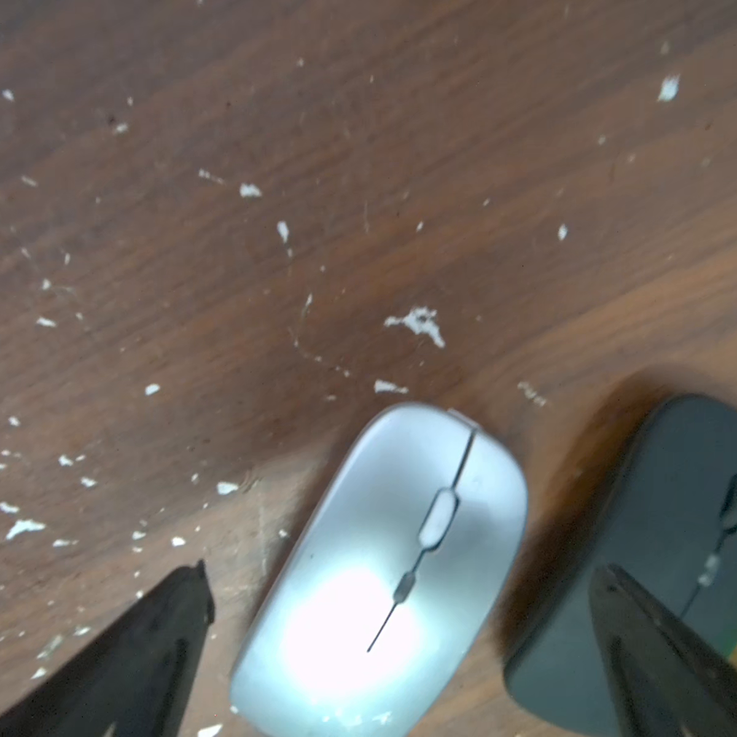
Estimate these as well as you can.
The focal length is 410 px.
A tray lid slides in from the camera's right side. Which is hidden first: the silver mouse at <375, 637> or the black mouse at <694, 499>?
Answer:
the black mouse
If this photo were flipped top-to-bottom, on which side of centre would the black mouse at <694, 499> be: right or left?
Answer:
right
